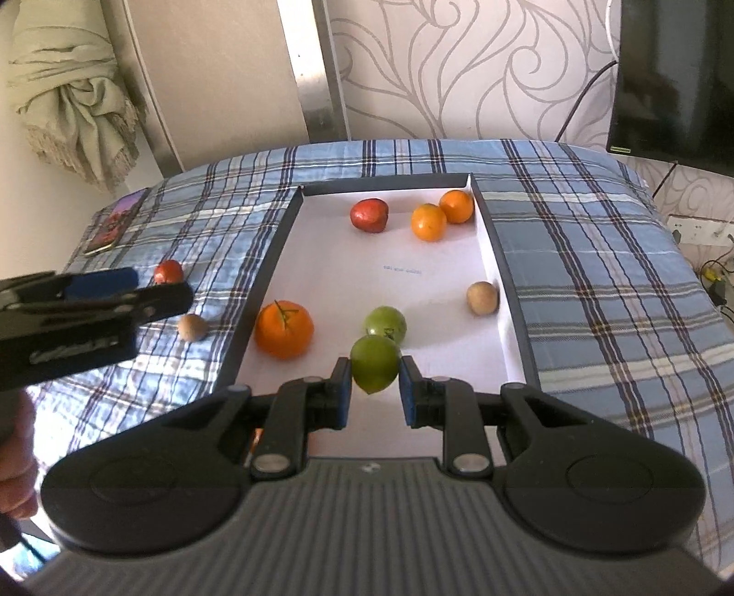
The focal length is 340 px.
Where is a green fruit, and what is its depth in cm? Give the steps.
Location: (375, 355)
Endpoints: (375, 335), (375, 392)
Apparent span = 392 - 335 = 57 px
Physical span ~ 2.5 cm
Depth = focal length * physical span / apparent span = 340 * 2.5 / 57 = 14.9 cm
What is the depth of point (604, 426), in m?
0.059
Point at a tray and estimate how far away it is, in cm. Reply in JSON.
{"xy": [319, 263], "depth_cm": 29.7}
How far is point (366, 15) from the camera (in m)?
0.410
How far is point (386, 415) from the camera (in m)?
0.194
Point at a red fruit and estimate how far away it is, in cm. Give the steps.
Location: (368, 216)
Endpoints: (350, 215), (387, 215)
Apparent span = 387 - 350 = 37 px
Physical span ~ 3.4 cm
Depth = focal length * physical span / apparent span = 340 * 3.4 / 37 = 31.2 cm
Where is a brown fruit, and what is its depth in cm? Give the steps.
Location: (482, 296)
Endpoints: (478, 282), (488, 314)
Apparent span = sqrt((488 - 478)**2 + (314 - 282)**2) = 34 px
Physical span ~ 2.4 cm
Depth = focal length * physical span / apparent span = 340 * 2.4 / 34 = 24.0 cm
